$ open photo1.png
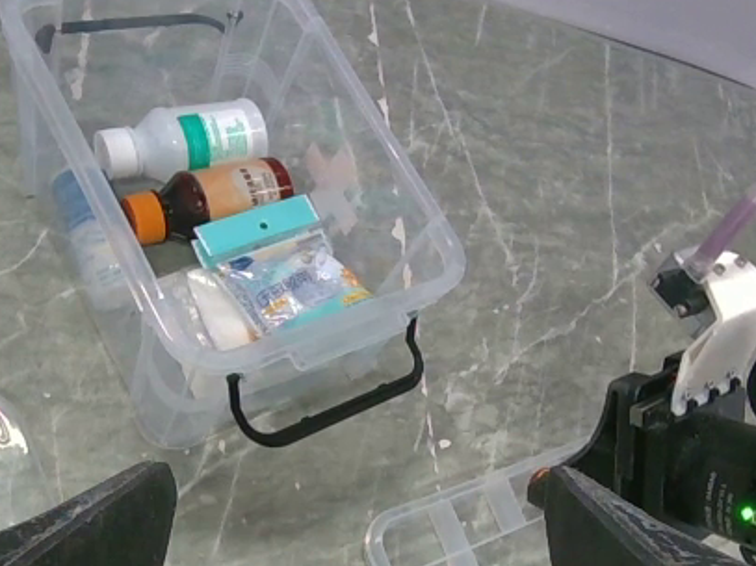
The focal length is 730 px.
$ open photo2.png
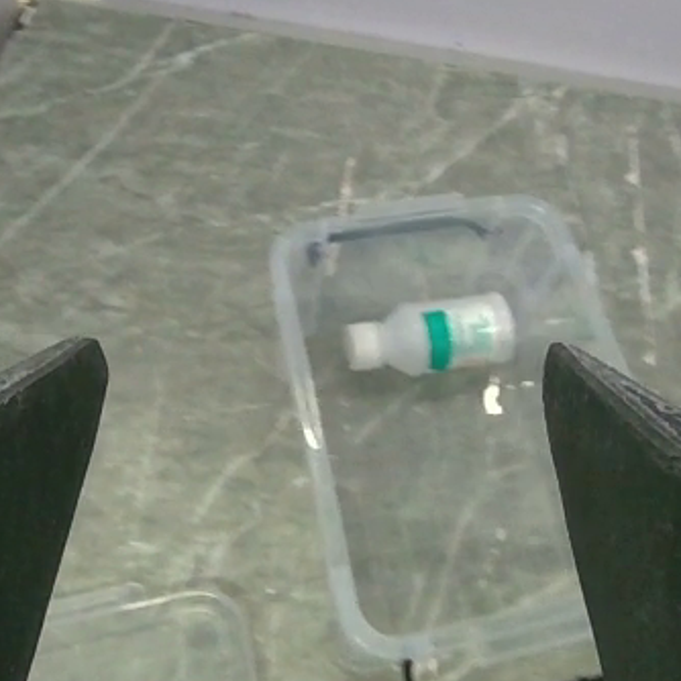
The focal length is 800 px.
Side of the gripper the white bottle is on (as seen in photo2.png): right
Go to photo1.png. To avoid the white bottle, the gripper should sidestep right.
